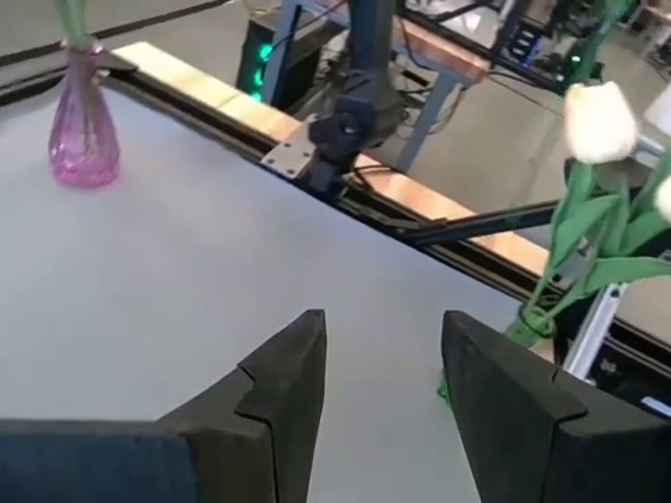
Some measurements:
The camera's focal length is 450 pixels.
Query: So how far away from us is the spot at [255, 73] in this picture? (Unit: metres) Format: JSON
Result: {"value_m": 2.091}
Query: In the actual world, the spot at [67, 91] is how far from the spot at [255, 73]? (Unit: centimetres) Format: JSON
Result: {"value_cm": 178.0}
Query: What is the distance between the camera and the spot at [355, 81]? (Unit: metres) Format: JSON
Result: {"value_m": 0.504}
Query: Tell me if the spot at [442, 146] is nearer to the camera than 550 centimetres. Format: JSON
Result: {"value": true}
